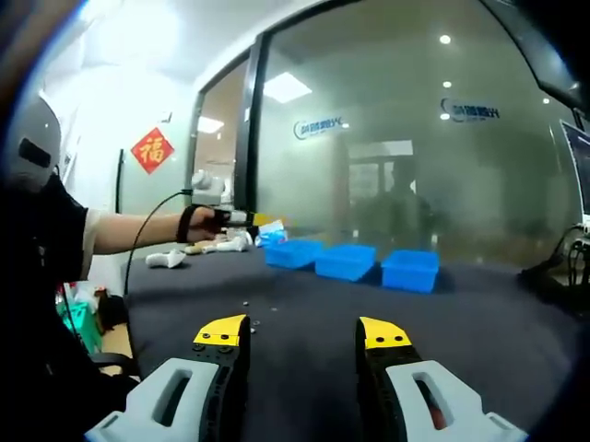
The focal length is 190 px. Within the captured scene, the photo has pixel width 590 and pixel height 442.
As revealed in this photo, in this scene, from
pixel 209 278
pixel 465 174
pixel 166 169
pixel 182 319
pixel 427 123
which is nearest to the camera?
pixel 182 319

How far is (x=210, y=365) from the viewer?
2.15 inches

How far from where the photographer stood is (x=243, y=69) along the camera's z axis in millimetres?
1140

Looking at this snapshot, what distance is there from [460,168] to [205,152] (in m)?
1.773

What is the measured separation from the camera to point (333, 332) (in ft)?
0.738

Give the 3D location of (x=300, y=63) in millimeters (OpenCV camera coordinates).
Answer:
(-22, -887, 778)

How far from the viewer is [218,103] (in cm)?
133.9

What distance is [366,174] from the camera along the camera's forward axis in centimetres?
66.4

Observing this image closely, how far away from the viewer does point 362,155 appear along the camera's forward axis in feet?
2.176

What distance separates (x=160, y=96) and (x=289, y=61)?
4.464ft

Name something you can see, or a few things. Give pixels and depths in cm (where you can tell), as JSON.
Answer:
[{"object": "matt dark cloth-like tabletop", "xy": [479, 322]}, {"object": "red diamond-shaped sign", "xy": [153, 149], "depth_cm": 124.3}]

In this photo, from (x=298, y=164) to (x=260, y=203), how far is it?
0.996ft

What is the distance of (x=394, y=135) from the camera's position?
584mm

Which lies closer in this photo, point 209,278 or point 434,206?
point 209,278

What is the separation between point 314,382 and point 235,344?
0.393 ft

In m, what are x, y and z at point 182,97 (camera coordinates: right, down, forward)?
(-1.216, -1.297, 1.333)

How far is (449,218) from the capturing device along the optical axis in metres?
0.503

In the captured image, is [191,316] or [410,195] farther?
[410,195]
